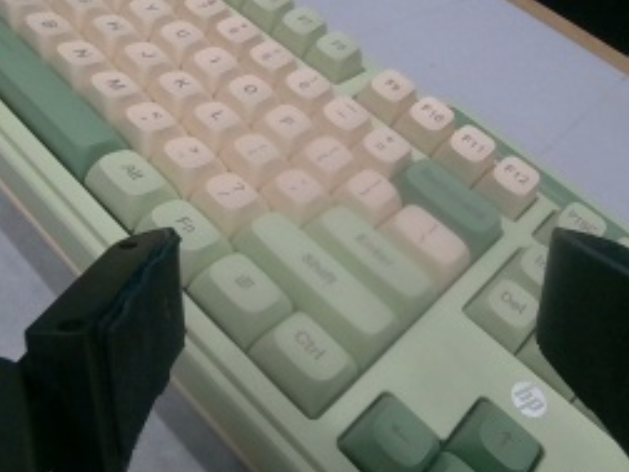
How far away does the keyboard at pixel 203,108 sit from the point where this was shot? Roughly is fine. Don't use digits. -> Seven inches
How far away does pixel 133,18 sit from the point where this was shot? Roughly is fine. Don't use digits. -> Eight inches
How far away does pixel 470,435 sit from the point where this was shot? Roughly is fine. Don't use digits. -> Five inches
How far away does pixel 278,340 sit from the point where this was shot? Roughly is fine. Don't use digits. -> Five inches
